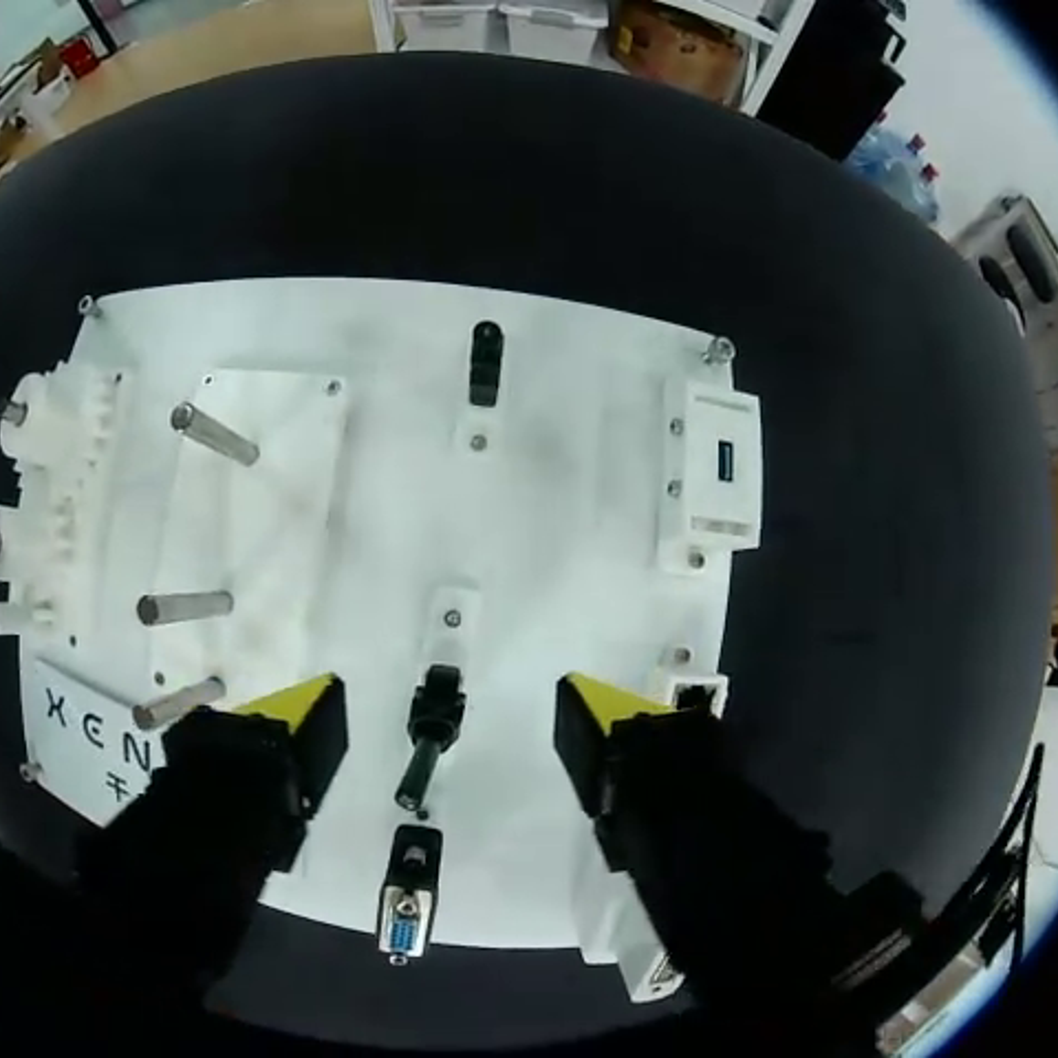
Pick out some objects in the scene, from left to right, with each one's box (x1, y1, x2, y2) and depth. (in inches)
white assembly board: [20, 278, 732, 948]; 5.8 in
metal peg: [132, 677, 225, 732]; 3.8 in
metal peg: [137, 591, 234, 626]; 3.9 in
metal peg: [170, 401, 260, 465]; 4.0 in
black cable connector: [469, 322, 505, 408]; 4.1 in

